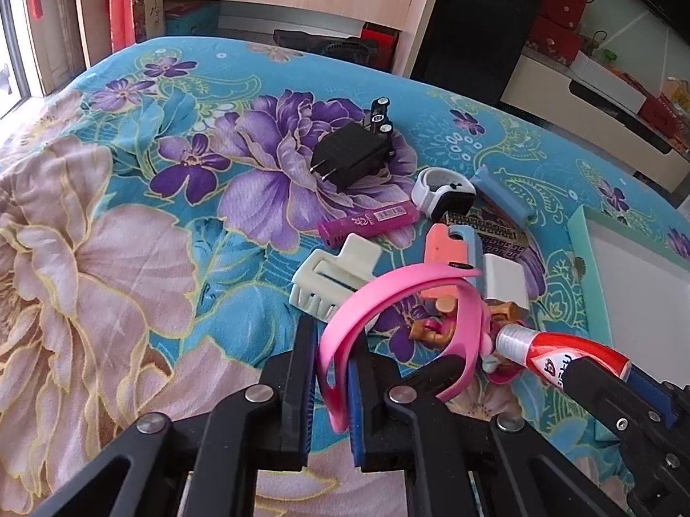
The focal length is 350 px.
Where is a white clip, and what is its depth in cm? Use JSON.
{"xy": [327, 278], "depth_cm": 19.1}
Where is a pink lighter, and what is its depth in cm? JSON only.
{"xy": [378, 221], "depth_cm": 25.3}
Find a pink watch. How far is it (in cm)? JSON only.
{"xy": [400, 283], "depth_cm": 10.2}
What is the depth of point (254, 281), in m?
0.214
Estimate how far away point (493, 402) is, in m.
0.185
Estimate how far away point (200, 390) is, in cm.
16.3
